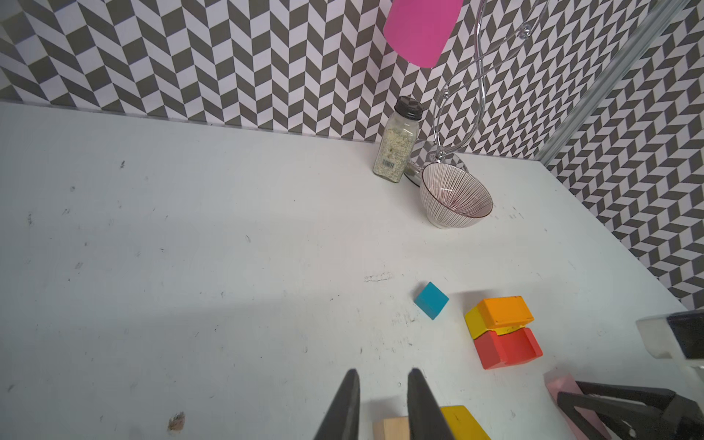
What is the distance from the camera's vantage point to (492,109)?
0.568m

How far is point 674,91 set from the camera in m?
0.512

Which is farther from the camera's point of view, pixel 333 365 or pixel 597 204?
pixel 597 204

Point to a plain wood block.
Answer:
(391,428)

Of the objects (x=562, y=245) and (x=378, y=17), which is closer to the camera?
(x=378, y=17)

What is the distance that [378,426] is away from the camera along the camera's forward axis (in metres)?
0.193

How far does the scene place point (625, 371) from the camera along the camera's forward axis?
329 mm

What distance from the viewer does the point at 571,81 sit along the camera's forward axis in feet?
1.907

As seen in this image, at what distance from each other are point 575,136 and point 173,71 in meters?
0.892

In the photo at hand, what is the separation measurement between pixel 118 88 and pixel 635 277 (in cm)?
91.0

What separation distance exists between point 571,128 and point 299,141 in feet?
2.311

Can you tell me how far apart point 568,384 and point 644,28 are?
0.734 m

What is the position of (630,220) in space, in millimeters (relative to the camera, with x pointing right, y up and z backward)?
(592, 52, -584)

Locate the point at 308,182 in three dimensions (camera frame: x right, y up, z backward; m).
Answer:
(-0.107, 0.082, -0.368)

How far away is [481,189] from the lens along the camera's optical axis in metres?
0.394

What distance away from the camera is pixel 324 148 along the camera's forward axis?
429 millimetres

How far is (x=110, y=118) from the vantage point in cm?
31.8

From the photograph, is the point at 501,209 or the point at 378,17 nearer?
the point at 378,17
